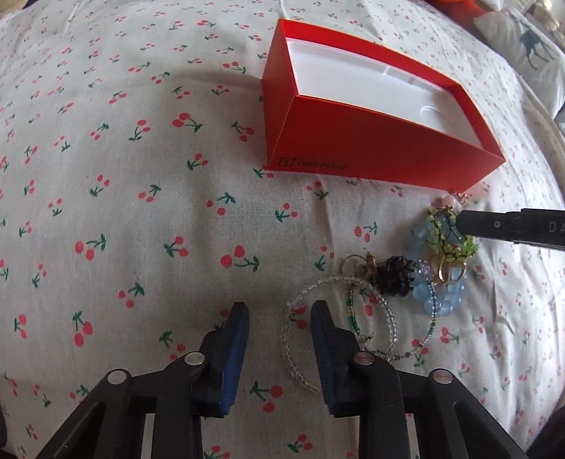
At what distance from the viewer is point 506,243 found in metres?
0.182

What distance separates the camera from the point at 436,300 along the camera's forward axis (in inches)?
5.65

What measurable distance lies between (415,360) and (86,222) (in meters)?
0.200

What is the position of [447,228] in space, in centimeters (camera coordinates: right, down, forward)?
(11.9, -0.7, 16.0)

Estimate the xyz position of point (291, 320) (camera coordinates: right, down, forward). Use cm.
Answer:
(0.4, 4.0, 12.2)

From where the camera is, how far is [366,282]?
0.452ft

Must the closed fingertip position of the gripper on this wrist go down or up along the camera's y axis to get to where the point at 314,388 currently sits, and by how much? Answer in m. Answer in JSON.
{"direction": "down", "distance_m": 0.037}

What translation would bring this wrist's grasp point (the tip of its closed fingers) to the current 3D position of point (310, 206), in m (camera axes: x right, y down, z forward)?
(0.016, -0.052, 0.013)

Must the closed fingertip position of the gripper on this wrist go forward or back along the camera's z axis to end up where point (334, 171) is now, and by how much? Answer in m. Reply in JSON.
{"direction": "forward", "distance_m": 0.022}

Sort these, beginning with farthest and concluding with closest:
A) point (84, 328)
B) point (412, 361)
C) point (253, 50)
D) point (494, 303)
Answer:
point (253, 50)
point (494, 303)
point (412, 361)
point (84, 328)

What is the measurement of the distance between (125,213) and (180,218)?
0.101ft

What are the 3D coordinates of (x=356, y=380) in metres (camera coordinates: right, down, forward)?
(0.023, 0.045, 0.070)

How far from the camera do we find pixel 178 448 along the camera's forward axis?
0.136ft

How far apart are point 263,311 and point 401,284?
0.076 m

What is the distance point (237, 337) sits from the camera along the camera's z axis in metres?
0.089

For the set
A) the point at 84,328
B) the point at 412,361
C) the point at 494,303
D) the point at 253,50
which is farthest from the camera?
the point at 253,50

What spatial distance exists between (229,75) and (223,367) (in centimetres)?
18.8

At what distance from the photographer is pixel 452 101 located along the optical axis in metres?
0.176

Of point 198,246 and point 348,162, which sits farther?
point 348,162

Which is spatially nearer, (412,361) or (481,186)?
(412,361)

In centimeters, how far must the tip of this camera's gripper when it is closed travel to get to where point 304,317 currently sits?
1.4

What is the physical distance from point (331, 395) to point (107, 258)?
116 millimetres

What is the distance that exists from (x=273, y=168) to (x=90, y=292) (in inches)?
4.73

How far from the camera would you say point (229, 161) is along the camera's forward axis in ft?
0.459

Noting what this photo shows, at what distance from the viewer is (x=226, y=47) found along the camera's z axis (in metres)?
0.177

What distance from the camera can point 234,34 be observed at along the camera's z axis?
7.26 inches

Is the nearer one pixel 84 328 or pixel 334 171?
pixel 84 328
